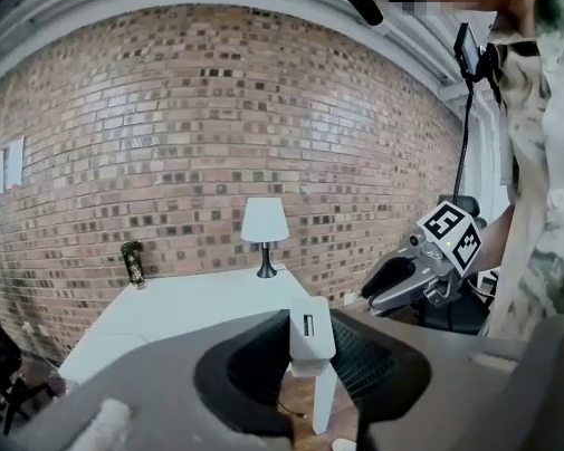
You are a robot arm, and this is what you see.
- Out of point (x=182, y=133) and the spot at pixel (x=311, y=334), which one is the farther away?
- point (x=182, y=133)
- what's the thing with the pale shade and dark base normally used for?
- it's a lamp, normally used to light up a room or table.
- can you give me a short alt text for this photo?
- a wrist-camera view of a room with a brick wall and a white table, with a person holding another gripper at the right.
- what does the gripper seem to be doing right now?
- it's holding a small white block-shaped object between its dark fingers.
